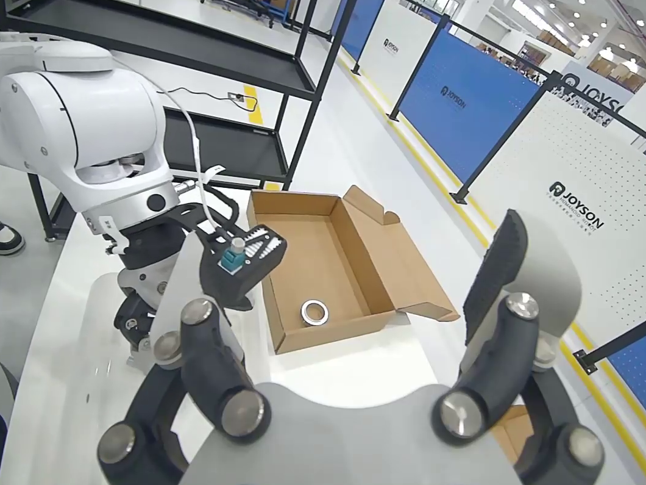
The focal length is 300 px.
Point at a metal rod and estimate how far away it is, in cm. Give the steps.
Location: (443, 19)
Edge pixels: (391, 119), (446, 14)
Size in the image = √((446 − 391)² + (119 − 14)²) = 119 px
Actual size ≈ 100.1 cm
Distance from the camera = focal length × actual size ÷ size in the image = 300 × 100.1 ÷ 119 = 252.4 cm
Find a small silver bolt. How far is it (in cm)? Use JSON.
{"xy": [119, 438], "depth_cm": 6.1}
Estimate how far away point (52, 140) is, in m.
0.195
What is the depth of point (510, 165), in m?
1.973
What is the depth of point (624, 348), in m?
1.404
